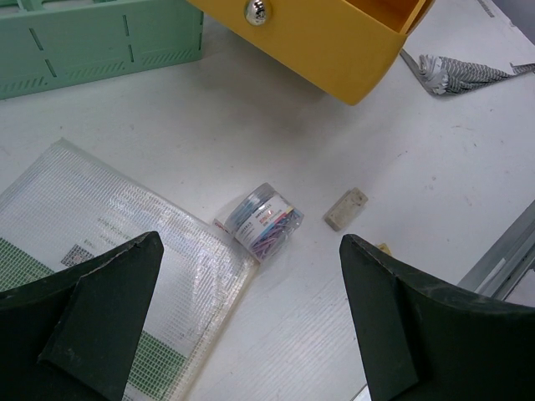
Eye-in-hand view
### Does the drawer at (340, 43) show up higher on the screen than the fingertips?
yes

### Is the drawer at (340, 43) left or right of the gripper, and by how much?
right: 6.7 cm

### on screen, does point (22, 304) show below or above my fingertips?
below

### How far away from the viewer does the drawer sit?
25.8 cm

